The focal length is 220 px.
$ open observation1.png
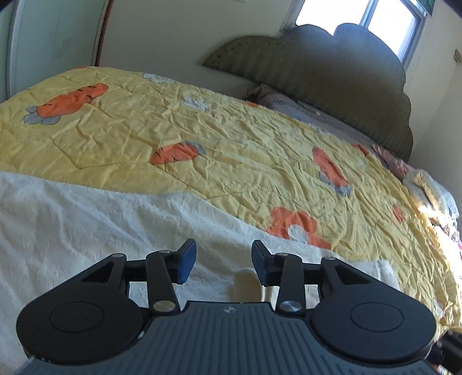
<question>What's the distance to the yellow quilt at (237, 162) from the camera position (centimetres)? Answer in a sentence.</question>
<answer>It's roughly 34.4 centimeters from the lens.</answer>
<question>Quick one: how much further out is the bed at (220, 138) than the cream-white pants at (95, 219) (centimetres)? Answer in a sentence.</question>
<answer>The bed at (220, 138) sits 22.8 centimeters further back.</answer>
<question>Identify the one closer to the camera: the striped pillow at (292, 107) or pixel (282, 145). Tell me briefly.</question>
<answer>Closer: pixel (282, 145)</answer>
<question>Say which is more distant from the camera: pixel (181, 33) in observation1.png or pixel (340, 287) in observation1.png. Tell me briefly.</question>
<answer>Pixel (181, 33) in observation1.png, by depth.</answer>
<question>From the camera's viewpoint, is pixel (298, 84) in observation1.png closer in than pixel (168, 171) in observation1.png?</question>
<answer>no</answer>
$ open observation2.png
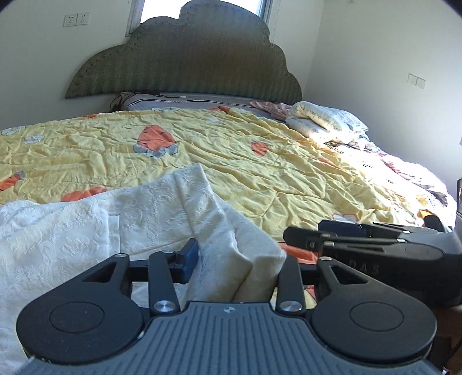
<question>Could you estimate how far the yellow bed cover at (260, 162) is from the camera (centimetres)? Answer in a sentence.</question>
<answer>The depth is 47.2 centimeters.</answer>
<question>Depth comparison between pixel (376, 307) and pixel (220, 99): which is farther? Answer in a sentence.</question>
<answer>Pixel (220, 99) is more distant.</answer>
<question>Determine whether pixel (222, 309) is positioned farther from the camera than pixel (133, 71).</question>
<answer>no</answer>
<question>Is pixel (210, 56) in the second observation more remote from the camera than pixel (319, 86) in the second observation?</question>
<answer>no</answer>
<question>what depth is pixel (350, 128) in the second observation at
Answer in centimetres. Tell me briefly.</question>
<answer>Roughly 90.3 centimeters from the viewpoint.</answer>
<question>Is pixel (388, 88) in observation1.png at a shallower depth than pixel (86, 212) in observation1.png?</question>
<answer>no</answer>
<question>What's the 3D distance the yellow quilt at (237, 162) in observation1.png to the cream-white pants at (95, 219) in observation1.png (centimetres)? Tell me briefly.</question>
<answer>Approximately 23.6 centimeters.</answer>
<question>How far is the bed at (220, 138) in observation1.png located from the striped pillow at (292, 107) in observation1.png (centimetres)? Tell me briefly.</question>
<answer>Looks like 76.7 centimeters.</answer>
